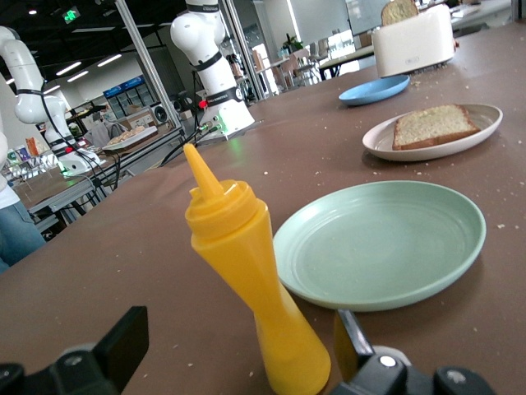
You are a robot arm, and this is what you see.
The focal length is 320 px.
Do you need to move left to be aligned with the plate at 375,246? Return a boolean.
False
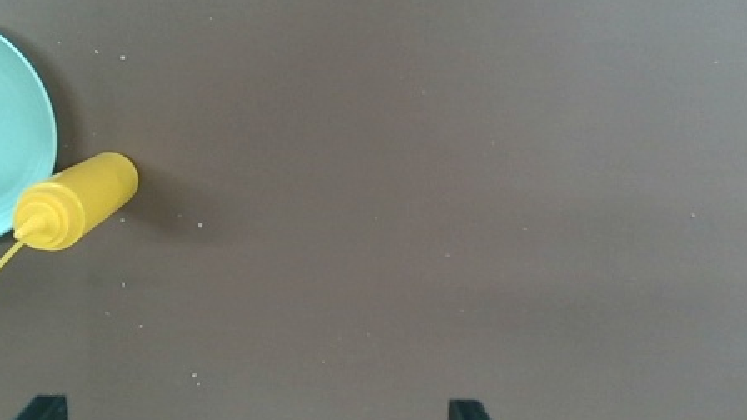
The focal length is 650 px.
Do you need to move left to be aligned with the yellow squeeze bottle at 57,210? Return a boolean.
True
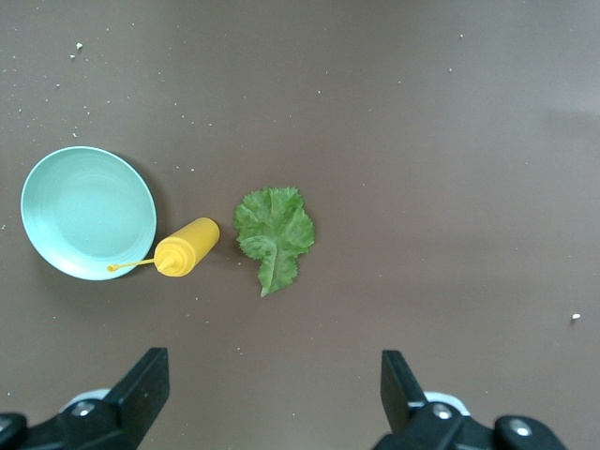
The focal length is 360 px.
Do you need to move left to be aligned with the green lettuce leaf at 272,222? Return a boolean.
True
